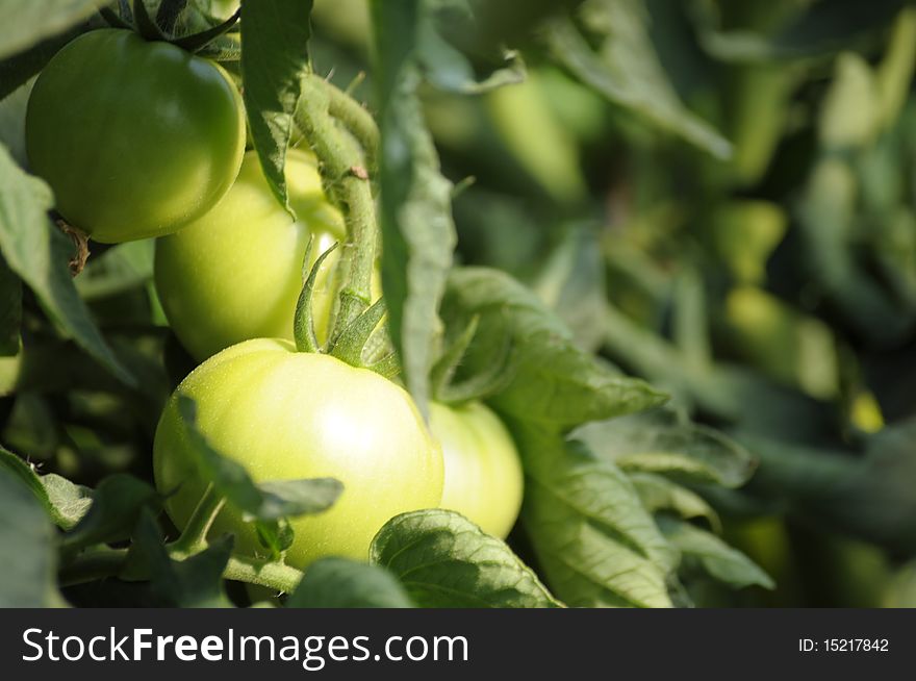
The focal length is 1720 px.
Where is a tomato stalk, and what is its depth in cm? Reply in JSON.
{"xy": [344, 185], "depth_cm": 46.4}
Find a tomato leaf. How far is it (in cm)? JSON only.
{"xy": [536, 355], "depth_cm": 50.1}
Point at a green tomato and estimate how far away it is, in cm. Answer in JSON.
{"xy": [301, 443], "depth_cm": 40.7}
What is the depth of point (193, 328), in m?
0.468
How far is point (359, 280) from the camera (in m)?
0.440
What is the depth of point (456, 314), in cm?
53.1
